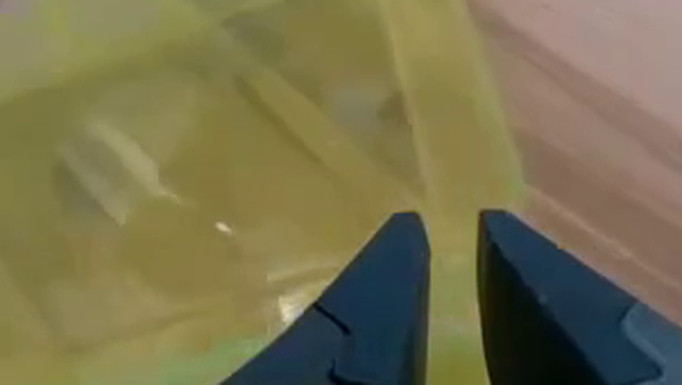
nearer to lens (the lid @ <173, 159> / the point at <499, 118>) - The point at <499, 118>.
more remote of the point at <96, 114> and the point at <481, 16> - The point at <96, 114>.
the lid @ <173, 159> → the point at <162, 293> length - 4 centimetres.
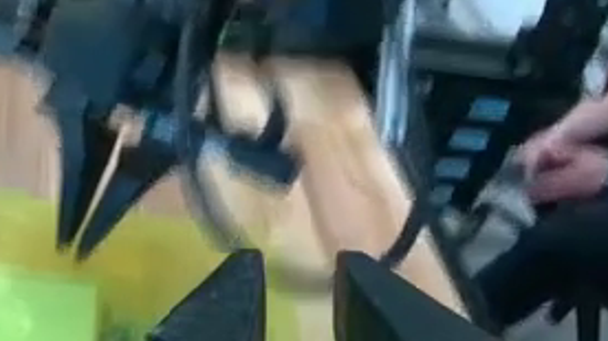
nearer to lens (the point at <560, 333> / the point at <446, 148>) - The point at <446, 148>.
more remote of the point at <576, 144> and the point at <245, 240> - The point at <576, 144>.
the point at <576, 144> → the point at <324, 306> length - 111 centimetres.
